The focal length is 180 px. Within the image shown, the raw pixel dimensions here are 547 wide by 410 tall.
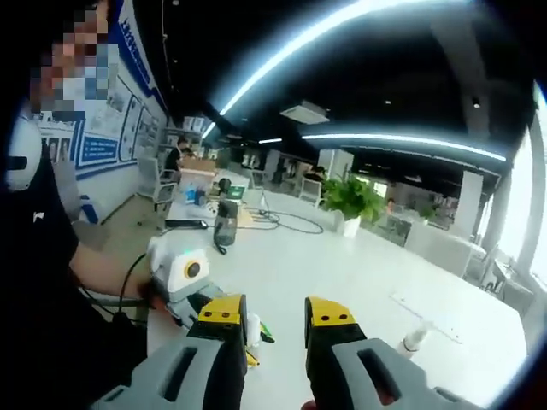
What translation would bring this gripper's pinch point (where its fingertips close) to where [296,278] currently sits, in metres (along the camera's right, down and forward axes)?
(0.028, 0.125, 0.332)

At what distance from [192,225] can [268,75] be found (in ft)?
10.690

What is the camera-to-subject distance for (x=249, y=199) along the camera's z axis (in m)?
1.350

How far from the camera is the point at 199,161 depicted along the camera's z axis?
3.782ft

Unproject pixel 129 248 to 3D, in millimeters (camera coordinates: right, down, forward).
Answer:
(-1601, 399, 1382)

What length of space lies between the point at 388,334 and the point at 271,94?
418.5 centimetres

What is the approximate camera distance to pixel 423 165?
3.647 m

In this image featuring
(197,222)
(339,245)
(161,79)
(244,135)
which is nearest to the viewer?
(197,222)

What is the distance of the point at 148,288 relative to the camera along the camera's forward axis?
20.5 cm

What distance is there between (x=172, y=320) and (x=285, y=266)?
0.355 m

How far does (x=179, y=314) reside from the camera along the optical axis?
0.170 metres

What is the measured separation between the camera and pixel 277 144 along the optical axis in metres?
5.260

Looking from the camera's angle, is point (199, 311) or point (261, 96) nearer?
point (199, 311)

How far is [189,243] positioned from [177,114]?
576.5cm

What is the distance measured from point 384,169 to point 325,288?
16.746ft

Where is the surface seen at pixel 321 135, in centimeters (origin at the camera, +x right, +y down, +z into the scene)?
(110.7, -208.7, 461.2)

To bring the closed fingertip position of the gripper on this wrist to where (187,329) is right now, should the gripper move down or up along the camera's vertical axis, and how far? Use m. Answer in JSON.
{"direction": "down", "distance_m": 0.085}

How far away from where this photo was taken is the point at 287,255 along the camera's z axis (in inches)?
23.13

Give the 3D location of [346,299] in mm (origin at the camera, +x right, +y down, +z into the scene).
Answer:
(163, 222, 398)

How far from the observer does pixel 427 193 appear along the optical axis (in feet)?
12.261

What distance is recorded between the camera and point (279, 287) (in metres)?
0.407

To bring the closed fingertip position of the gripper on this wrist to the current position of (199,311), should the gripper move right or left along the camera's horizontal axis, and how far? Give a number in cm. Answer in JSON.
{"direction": "left", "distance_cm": 11.6}

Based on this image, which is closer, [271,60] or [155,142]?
[271,60]

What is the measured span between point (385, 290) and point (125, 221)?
292.1 cm

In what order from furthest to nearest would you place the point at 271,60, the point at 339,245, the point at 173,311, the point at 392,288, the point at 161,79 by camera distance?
the point at 161,79 → the point at 271,60 → the point at 339,245 → the point at 392,288 → the point at 173,311

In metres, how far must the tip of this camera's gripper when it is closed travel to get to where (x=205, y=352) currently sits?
0.089

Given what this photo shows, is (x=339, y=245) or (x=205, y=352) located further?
(x=339, y=245)
